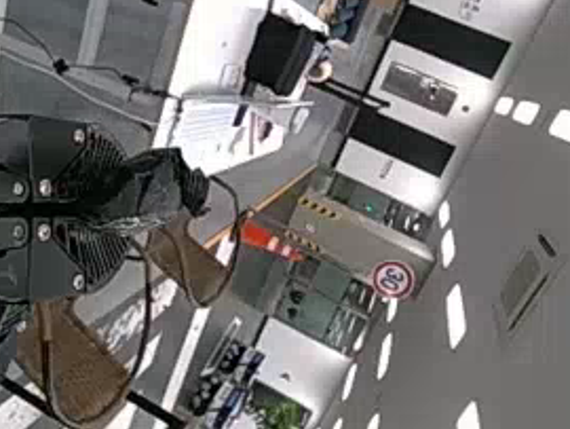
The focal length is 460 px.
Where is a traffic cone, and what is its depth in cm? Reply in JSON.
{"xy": [258, 237], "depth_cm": 499.0}
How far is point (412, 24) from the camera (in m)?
9.509
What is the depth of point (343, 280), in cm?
1089.3
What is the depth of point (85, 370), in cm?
150.5
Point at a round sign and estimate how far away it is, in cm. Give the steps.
Location: (395, 275)
Opposite edges: (372, 281), (414, 281)
Size in the image = 414 - 372 = 42 px
True size ~ 43.8 cm
Depth = focal length * true size / size in the image = 460 * 43.8 / 42 = 479.7 cm
